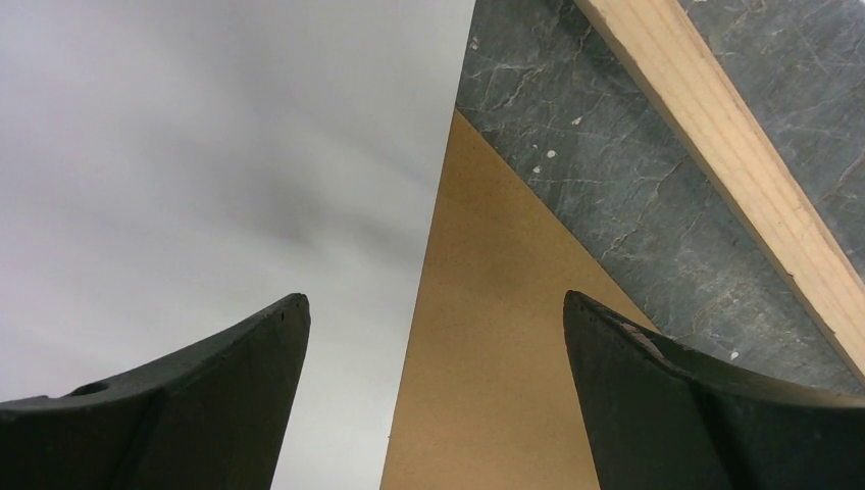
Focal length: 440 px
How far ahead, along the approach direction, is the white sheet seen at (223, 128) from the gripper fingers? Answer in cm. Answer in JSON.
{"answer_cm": 4.9}

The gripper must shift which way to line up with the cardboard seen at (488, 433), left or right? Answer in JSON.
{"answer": "right"}

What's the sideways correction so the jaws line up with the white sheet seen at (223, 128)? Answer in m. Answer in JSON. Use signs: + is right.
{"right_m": -0.073}

